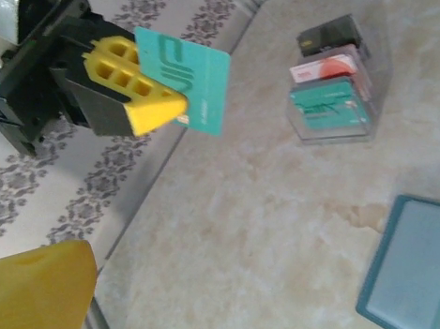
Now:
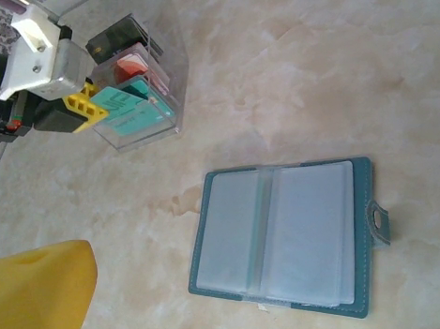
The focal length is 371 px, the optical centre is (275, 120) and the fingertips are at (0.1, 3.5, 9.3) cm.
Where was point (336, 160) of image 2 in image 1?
out of view
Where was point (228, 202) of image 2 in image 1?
[420, 236]
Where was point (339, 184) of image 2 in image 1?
out of view
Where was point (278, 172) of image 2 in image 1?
out of view
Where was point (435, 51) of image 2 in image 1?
out of view
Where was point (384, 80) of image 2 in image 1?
out of view
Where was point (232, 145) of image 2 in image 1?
[432, 174]
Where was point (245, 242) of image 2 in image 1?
[435, 287]
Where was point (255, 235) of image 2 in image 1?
out of view
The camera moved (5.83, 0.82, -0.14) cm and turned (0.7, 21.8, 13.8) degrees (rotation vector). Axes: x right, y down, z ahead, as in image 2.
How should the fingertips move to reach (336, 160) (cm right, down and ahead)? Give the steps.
In image 1: out of view, so can't triangulate
Depth by eye ≈ 27.5 cm
Right of the camera = (x − centre x) × depth / focal length = (336 − 275) × 27.5 / 371 = 4.5 cm
Down from the camera = (y − centre y) × depth / focal length = (160 − 120) × 27.5 / 371 = 3.0 cm
Offset = (right, down, depth) − fingertips = (4.5, 3.0, 27.5) − (0.1, 3.5, 9.3) = (4.4, -0.5, 18.2) cm
Between the fingers? no
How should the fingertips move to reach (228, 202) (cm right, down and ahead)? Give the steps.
In image 1: (420, 236)
Lens distortion: small
Without the rotation = (420, 236) rotated by (-0.7, -21.8, -13.8) degrees = (295, 213)
Shift in x = 295 − 228 = 67 px
Pixels from centre = 295 − 275 = 20 px
Depth = (focal length × move right − pixels from centre × move ahead) / shift = (371 × 5.83 − 20 × (-0.14)) / 67 = (2162.93 − (-2.8)) / 67 = 2165.73 / 67 = 32.3 cm
Right of the camera = (x − centre x) × depth / focal length = (228 − 275) × 32.3 / 371 = -4.1 cm
Down from the camera = (y − centre y) × depth / focal length = (202 − 120) × 32.3 / 371 = 7.1 cm
Offset = (right, down, depth) − fingertips = (-4.1, 7.1, 32.3) − (0.1, 3.5, 9.3) = (-4.2, 3.6, 23.0) cm
Between the fingers? no
